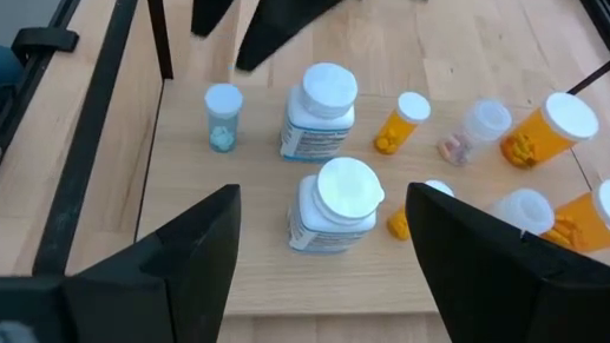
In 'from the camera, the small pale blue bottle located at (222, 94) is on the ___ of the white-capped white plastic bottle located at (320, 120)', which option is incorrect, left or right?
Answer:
right
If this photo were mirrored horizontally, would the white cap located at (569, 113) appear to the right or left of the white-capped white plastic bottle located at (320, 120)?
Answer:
left
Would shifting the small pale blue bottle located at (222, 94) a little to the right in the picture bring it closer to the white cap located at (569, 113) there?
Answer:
yes
